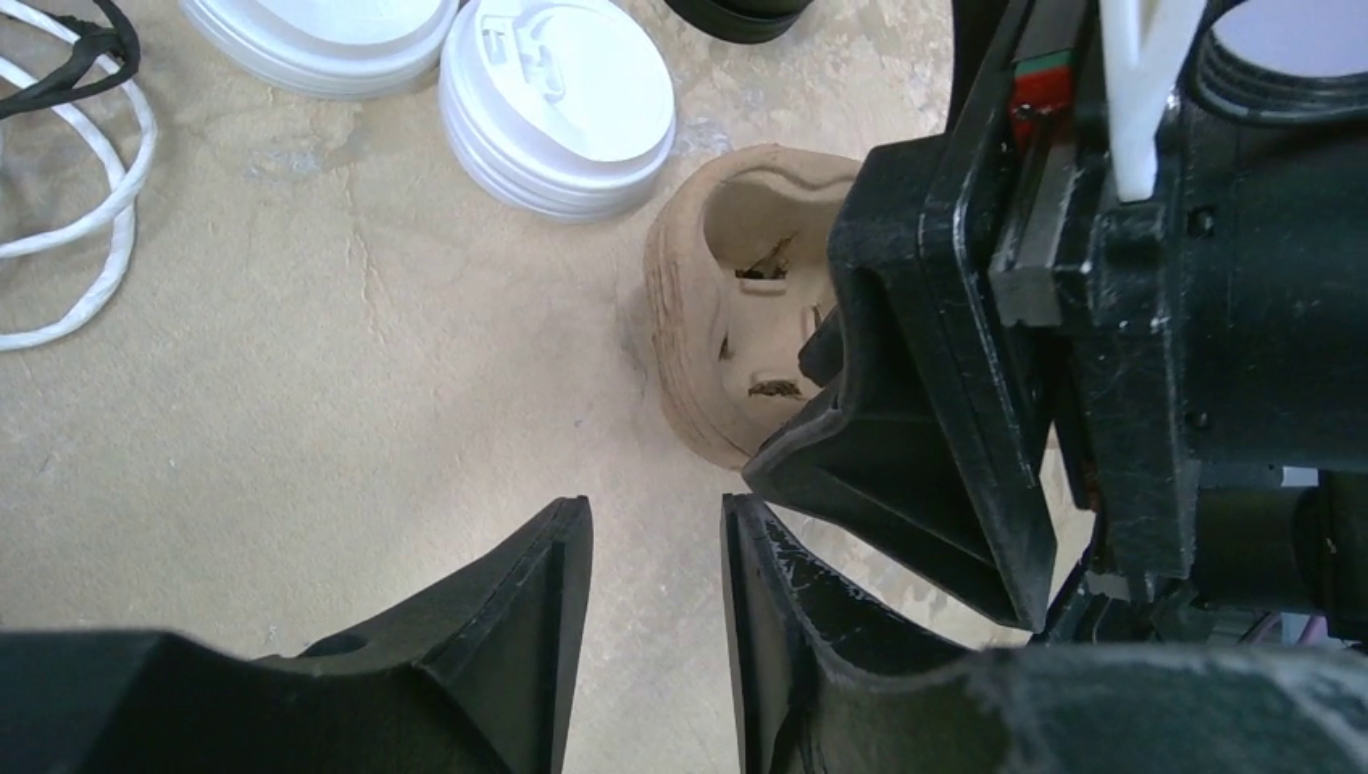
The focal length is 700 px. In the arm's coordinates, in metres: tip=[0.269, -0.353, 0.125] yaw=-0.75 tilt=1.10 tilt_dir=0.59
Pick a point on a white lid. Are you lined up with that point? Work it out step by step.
White lid: at (557, 89)
Going straight down, the gripper lands at: (544, 525)
Gap right in the picture ~ -0.010 m
Gap up in the picture ~ 0.152 m
Picture right, in the arm's axes = (cos(yaw), sin(yaw)) = (cos(-0.75), sin(-0.75)) = (0.732, -0.682)
Picture up, in the arm's axes = (-sin(yaw), cos(yaw)) = (0.682, 0.732)
Move = gap right * picture right + gap up * picture up = -0.010 * (0.732, -0.682) + 0.152 * (0.682, 0.732) = (0.096, 0.118) m
Target = tip + move = (0.269, -0.353) + (0.096, 0.118) = (0.365, -0.235) m
Length of the move = sqrt(0.096**2 + 0.118**2) = 0.152 m
Lined up (within 0.02 m)? 0.152 >= 0.02, so no
